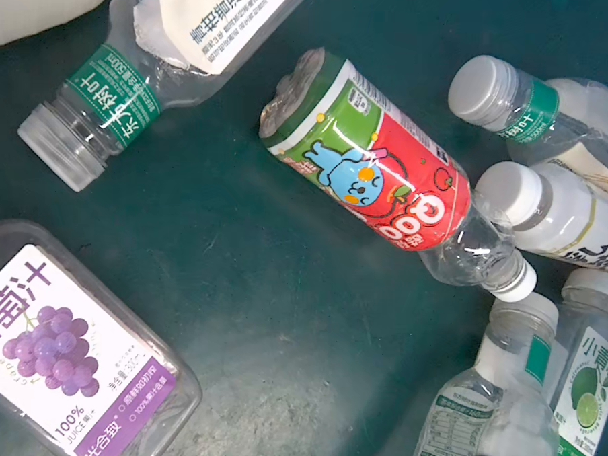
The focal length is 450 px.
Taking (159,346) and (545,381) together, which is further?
(545,381)

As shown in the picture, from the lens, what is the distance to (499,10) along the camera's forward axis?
37.2cm

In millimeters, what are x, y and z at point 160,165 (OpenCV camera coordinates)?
(-82, -33, 245)

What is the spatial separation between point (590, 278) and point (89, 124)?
383mm

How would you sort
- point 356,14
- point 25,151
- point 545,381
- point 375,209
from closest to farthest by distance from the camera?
point 25,151 < point 375,209 < point 356,14 < point 545,381

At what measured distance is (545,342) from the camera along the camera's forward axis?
344mm

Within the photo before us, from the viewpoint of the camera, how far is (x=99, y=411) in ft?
0.65

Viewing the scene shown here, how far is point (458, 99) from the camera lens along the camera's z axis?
0.33m

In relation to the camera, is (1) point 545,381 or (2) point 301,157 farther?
(1) point 545,381

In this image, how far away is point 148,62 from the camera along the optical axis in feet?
0.64

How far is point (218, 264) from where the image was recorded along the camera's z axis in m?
0.26

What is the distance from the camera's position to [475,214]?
300mm

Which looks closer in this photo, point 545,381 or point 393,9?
point 393,9

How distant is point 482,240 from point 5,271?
26.8 centimetres

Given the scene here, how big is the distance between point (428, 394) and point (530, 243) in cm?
12.3

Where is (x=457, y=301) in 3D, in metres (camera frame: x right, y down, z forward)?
(0.109, 0.049, 0.357)

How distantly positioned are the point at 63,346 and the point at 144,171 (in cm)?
9.5

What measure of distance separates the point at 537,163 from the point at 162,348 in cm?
29.7

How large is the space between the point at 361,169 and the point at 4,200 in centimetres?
18.6

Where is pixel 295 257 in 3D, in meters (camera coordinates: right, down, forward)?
(-0.007, 0.017, 0.288)

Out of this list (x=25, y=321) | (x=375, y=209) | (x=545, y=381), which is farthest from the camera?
(x=545, y=381)

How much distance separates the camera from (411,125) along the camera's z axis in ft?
0.87

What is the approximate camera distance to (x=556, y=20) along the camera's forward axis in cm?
40.3
